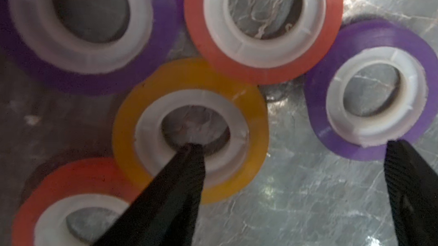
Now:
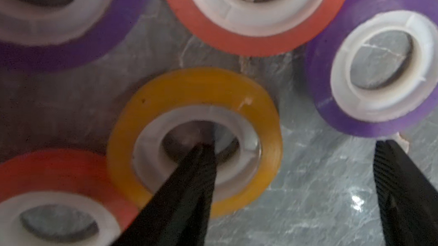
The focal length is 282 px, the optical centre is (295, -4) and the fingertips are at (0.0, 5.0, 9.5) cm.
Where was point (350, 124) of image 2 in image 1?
[346, 149]
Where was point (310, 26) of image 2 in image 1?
[307, 59]
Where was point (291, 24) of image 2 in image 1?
[291, 58]
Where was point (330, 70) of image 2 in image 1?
[325, 97]
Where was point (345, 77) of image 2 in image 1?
[339, 103]
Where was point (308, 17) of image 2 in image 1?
[305, 51]
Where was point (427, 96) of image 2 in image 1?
[414, 123]
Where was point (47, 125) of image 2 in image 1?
[88, 140]
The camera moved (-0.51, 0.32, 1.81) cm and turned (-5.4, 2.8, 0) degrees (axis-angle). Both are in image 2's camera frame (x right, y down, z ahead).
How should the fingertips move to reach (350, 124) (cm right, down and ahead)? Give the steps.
Match in image 1: (346, 149)
Lens distortion: small
Without the rotation = (346, 149) rotated by (5.4, -2.8, 0) degrees = (330, 115)
Shift in x = 330 - 350 = -20 px
Pixels from centre = 330 - 295 = 35 px
Depth = (focal length · move right - pixels from centre · move ahead) / shift = (282 · (-0.51) - 35 · 1.81) / (-20) = (-143.82 - 63.35) / (-20) = -207.17 / (-20) = 10.4 cm
Right of the camera ≈ 2.0 cm
Down from the camera ≈ 4.4 cm
From the fingertips = (right, down, depth) - fingertips = (2.0, 4.4, 10.4) - (0.0, 5.0, 9.5) = (2.0, -0.6, 0.9) cm
Would closing now pinch that exact spot? maybe
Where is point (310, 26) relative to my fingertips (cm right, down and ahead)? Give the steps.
Match in image 1: (307, 59)
Lens distortion: small
Without the rotation = (307, 59) rotated by (5.4, -2.8, 0) degrees = (293, 32)
Shift in x = 293 - 310 = -17 px
Pixels from centre = 293 - 295 = -2 px
Depth = (focal length · move right - pixels from centre · move ahead) / shift = (282 · (-0.51) - (-2) · 1.81) / (-17) = (-143.82 - (-3.62)) / (-17) = -140.2 / (-17) = 8.2 cm
Right of the camera = (x - centre x) · depth / focal length = (310 - 295) · 8.2 / 282 = 0.4 cm
Down from the camera = (y - centre y) · depth / focal length = (26 - (-4)) · 8.2 / 282 = 0.9 cm
From the fingertips = (right, down, depth) - fingertips = (0.4, 0.9, 8.2) - (0.0, 5.0, 9.5) = (0.4, -4.1, -1.3) cm
Would closing now pinch that exact spot? no
